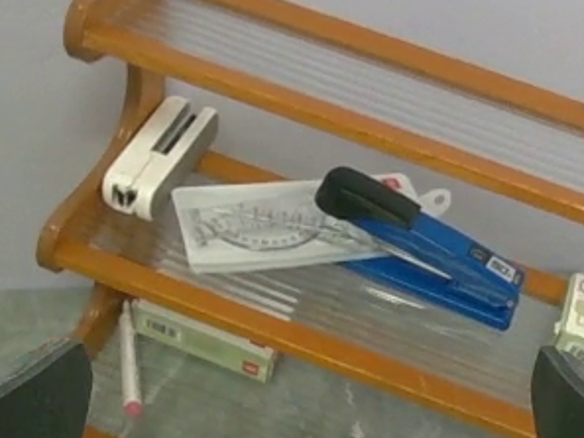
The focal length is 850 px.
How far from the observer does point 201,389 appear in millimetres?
663

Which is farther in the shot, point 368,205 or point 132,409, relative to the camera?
point 132,409

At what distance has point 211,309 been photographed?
51.9 centimetres

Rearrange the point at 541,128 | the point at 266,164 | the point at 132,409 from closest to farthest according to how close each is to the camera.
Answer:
the point at 541,128 → the point at 132,409 → the point at 266,164

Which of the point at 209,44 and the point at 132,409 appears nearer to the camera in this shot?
the point at 209,44

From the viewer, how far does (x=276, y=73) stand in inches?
19.64

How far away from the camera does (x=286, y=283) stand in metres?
0.550

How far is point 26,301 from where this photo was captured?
0.707 metres

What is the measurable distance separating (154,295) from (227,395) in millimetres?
169

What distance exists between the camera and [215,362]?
68.4cm

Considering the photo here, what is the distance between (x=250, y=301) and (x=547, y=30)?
0.317 m

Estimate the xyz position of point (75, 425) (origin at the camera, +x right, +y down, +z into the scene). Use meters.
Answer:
(-0.037, 0.036, 0.147)

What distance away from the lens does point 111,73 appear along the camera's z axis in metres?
0.611

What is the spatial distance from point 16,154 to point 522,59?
39.1cm

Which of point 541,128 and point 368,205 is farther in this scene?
point 368,205

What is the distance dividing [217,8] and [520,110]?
0.195 m

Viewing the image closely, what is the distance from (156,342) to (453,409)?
28.2cm

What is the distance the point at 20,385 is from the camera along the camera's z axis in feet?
0.399

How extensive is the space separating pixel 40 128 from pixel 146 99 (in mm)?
96

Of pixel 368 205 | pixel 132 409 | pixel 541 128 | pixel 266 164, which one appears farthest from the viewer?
pixel 266 164

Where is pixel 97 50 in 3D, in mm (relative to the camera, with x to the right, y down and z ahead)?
(-105, -91, 473)

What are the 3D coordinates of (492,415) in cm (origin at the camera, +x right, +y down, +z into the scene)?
(12.0, 11.7, 49.3)

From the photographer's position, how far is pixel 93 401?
64.1 cm
